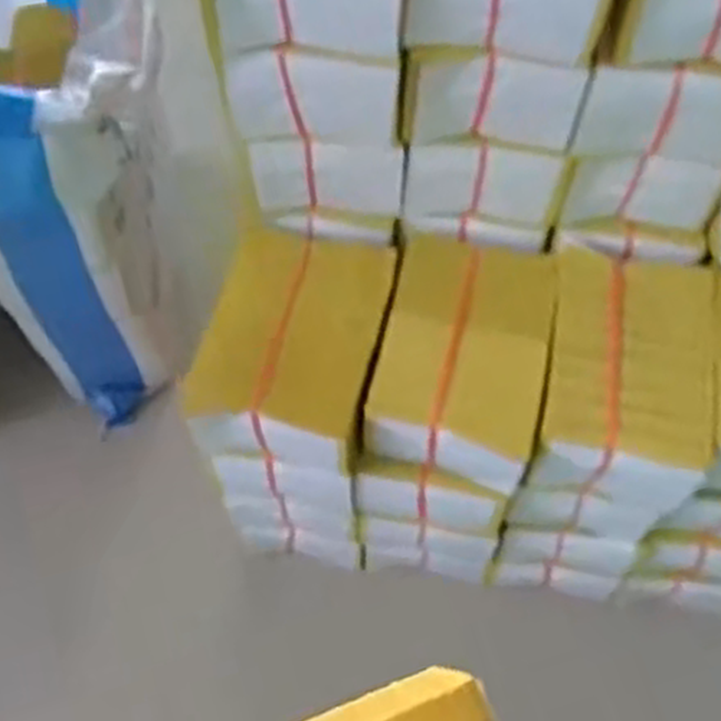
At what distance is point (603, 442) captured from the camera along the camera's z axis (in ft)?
3.03

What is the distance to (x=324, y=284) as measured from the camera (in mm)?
980

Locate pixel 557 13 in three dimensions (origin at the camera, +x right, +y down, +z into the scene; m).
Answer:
(0.159, -0.279, 0.780)

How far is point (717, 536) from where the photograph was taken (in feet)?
3.52

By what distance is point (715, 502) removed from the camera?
998 millimetres

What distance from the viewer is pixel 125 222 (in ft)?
3.79

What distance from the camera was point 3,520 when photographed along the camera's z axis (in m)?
1.33

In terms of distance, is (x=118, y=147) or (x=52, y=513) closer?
(x=118, y=147)

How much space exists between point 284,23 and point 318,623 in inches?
32.03

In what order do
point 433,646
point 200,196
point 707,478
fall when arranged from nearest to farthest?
point 707,478, point 433,646, point 200,196

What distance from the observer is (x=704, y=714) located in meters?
1.23

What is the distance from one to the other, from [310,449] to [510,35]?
43.3cm

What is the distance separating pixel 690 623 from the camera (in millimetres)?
1271

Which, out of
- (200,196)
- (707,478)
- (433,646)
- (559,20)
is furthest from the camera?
(200,196)

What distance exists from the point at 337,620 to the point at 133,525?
0.30 meters

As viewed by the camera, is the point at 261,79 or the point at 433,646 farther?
the point at 433,646

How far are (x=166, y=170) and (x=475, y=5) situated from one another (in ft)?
2.35

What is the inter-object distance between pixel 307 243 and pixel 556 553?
45.8cm

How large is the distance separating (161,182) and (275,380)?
57.5cm

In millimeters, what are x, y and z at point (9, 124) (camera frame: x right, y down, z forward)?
(-320, -216, 905)

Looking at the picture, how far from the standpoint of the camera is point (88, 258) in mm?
1076

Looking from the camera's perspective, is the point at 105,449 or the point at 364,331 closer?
the point at 364,331

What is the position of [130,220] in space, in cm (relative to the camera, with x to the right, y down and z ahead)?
(-27.4, -16.7, 118.0)
